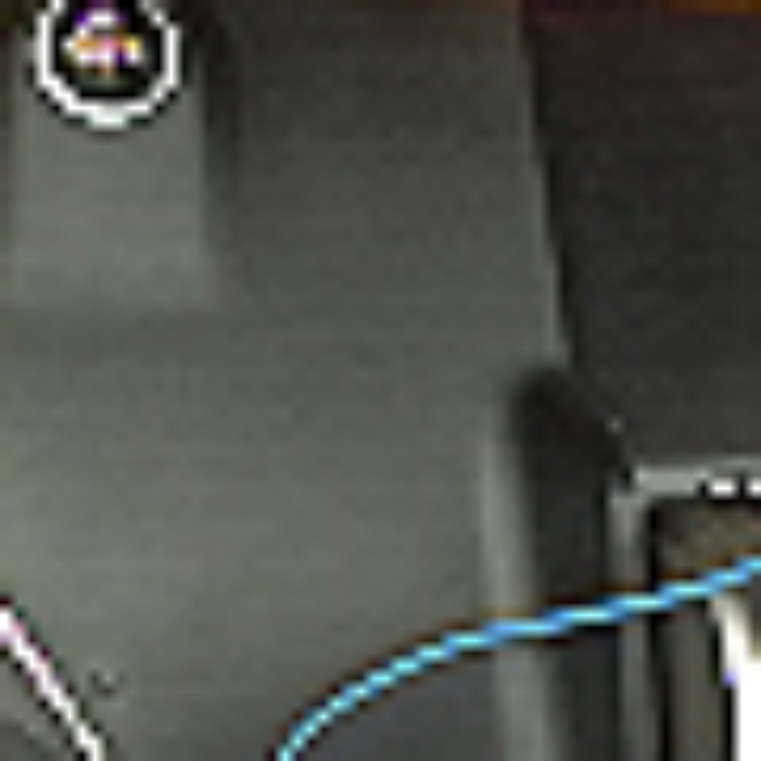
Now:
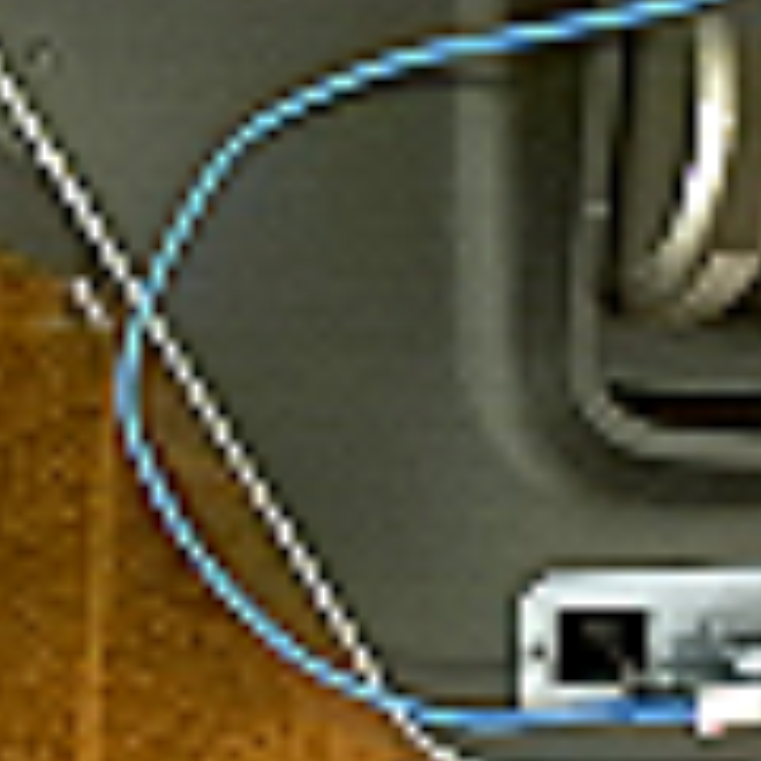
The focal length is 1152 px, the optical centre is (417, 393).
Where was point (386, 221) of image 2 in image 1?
out of view
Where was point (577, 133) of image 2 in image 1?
[626, 706]
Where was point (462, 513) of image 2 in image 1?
out of view
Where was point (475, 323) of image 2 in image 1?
out of view
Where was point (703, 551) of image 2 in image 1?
out of view
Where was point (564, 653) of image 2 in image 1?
out of view
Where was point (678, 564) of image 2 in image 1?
out of view
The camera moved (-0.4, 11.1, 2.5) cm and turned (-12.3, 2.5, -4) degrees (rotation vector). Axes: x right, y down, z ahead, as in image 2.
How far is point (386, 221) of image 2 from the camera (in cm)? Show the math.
Same point in image 1: out of view, so can't triangulate
Depth ≈ 39.9 cm
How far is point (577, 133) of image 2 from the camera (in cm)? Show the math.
Same point in image 1: (626, 706)
Lens distortion: small
Corrected for the turn = (626, 706) rotated by (12.3, -2.5, 4) degrees = (555, 462)
Parallax in y = 462 - 133 = 329 px
Pixels from centre = 462 - 393 = 69 px
Depth = (focal length * move down - pixels from centre * move ahead) / parallax = (1152 * 11.1 - 69 * 2.5) / 329 = (12787.2 - 172.5) / 329 = 12614.7 / 329 = 38.3 cm
